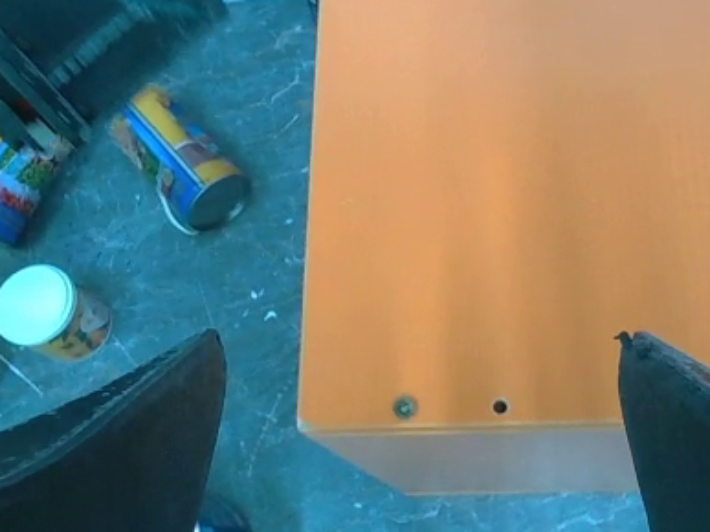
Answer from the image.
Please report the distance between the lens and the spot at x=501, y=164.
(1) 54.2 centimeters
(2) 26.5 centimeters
2
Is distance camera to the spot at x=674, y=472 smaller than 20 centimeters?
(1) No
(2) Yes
2
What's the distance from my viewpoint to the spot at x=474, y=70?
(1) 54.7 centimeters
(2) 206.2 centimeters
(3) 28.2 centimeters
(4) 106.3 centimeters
3
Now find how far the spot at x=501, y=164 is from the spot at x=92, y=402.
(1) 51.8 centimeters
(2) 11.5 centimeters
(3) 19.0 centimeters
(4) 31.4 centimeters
3
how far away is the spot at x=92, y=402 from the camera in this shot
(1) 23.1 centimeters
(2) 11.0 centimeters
2
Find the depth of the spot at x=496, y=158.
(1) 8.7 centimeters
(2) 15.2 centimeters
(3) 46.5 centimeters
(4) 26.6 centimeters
4
